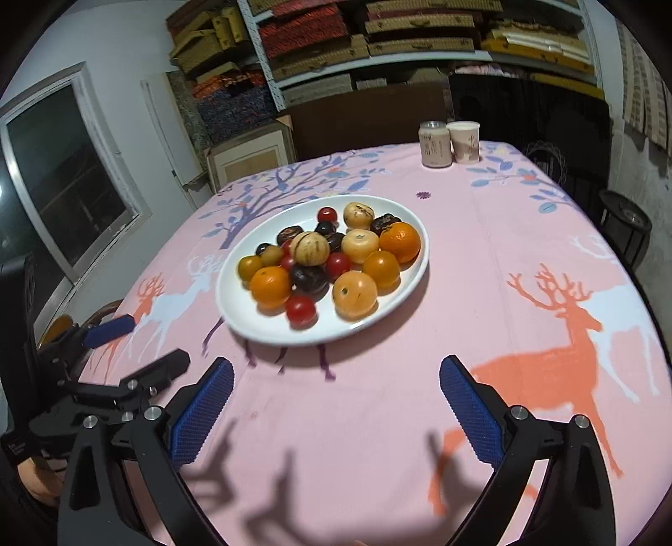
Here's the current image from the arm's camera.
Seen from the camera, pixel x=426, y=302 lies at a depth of 24.8 centimeters.
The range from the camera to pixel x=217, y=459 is 17.7 centimeters.
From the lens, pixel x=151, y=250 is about 120.1 centimeters away.
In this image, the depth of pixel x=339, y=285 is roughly 24.2 centimeters.
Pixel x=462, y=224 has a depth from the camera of 31.9 centimeters.
